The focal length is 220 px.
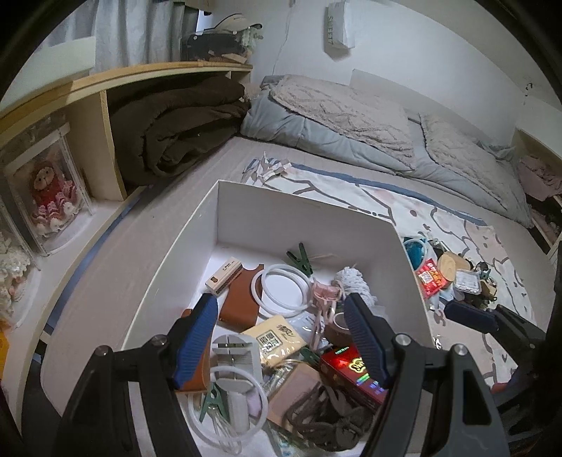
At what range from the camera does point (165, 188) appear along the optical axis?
1.544 feet

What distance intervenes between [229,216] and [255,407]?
25.3 centimetres

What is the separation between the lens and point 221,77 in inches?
25.13

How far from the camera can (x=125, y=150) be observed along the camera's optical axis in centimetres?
30.5

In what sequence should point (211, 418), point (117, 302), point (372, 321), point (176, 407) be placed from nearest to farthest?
1. point (176, 407)
2. point (372, 321)
3. point (211, 418)
4. point (117, 302)

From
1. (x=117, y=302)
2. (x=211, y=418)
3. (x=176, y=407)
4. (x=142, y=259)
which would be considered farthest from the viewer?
(x=142, y=259)

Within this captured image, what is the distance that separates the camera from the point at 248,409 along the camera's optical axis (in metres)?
0.165

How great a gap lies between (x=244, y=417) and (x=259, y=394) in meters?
0.031

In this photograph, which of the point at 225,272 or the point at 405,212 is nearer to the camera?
the point at 225,272

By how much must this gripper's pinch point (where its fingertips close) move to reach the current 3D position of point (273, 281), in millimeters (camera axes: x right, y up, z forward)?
(-7, -24, 184)

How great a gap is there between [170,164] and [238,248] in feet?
0.744

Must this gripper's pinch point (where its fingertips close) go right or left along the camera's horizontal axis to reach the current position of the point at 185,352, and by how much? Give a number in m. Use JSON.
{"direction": "left", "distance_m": 0.037}

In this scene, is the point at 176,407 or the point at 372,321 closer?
the point at 176,407

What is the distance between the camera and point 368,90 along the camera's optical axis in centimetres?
91.5

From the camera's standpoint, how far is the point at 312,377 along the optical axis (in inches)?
7.49

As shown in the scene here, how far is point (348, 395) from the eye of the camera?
163 mm

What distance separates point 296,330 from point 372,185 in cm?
50.2

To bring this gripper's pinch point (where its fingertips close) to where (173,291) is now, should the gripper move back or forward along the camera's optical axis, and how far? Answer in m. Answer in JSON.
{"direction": "forward", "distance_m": 0.065}

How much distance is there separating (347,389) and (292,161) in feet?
2.200

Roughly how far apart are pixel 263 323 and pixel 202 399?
0.116 meters

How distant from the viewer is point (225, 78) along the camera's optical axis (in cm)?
64.1

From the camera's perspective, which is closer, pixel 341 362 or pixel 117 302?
pixel 341 362

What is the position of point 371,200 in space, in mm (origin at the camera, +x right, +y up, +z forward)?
(251, 112, 541)

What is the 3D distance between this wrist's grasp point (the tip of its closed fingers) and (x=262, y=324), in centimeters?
12.4

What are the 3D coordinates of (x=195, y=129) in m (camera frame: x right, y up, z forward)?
(-0.214, 0.284, 0.469)

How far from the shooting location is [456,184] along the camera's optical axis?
0.763 meters

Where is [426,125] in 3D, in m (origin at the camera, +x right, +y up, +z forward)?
(0.804, 0.631, 0.843)
